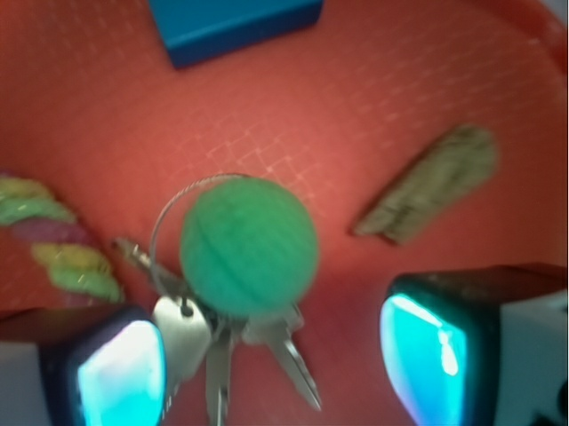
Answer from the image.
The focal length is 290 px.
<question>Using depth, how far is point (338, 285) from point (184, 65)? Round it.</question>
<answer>approx. 10 centimetres</answer>
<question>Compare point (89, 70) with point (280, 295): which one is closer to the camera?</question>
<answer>point (280, 295)</answer>
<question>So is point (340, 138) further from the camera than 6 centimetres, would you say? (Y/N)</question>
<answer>Y</answer>
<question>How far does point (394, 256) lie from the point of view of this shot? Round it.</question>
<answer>approx. 11 centimetres</answer>
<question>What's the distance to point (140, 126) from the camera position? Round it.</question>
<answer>approx. 11 centimetres</answer>
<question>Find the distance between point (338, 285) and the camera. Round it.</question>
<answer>approx. 11 centimetres</answer>
